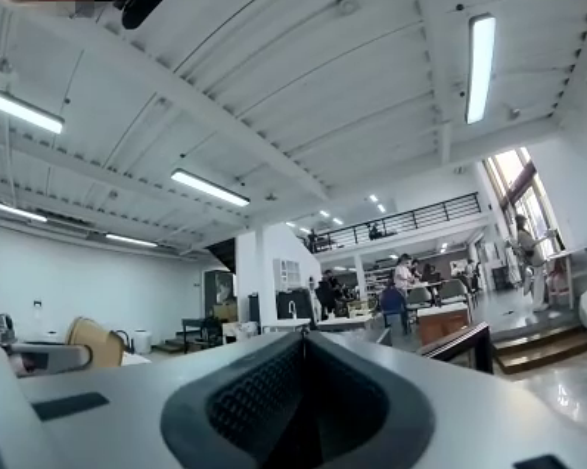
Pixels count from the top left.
How far is the spot at [230, 275] from me, looking through this camera in feet?
17.0
How far is the spot at [244, 143] from me, looking through this camera in feet?
7.1
How far is the spot at [251, 254] from me, looking through this camera in feet?
15.7
How far is the spot at [300, 129] from me, looking through this camera in feet?
7.5
